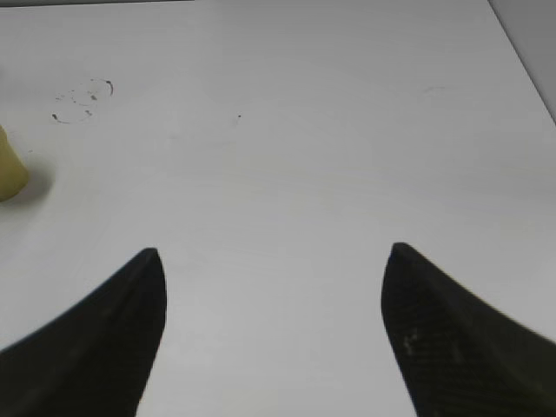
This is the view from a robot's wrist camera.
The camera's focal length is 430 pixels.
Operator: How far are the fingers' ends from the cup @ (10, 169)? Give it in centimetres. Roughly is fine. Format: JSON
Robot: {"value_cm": 38}
